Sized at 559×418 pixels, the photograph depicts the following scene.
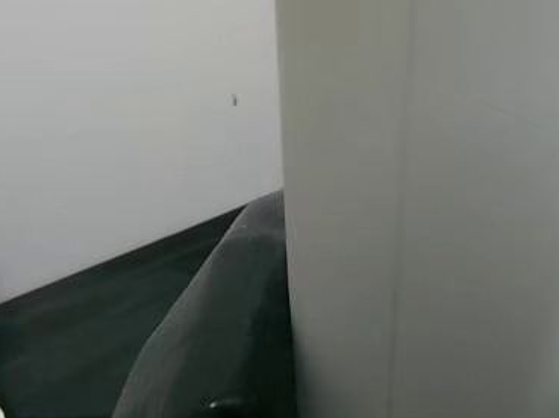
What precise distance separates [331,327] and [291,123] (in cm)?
2.1

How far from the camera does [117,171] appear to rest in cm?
54.6

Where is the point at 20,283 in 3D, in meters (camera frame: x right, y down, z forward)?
(-0.208, 0.060, 0.532)

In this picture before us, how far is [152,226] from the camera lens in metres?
0.585

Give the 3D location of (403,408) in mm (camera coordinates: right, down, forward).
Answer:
(13, 20, 62)

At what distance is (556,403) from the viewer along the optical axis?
0.199 feet

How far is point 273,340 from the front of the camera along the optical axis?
0.062 metres

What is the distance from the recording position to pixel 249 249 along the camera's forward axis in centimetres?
6.9

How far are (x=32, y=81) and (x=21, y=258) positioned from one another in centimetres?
14.3

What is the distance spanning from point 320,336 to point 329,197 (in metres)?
0.015

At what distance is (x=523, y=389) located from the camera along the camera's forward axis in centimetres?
5.9

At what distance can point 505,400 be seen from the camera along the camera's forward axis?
0.194 feet

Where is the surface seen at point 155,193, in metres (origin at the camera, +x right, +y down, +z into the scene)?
(-0.111, -0.015, 0.574)

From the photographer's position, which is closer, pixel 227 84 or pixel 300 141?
pixel 300 141

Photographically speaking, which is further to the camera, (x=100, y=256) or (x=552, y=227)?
(x=100, y=256)

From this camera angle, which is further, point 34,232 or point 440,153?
point 34,232

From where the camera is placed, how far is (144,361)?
6.2 centimetres

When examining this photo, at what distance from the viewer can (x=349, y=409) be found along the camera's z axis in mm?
65
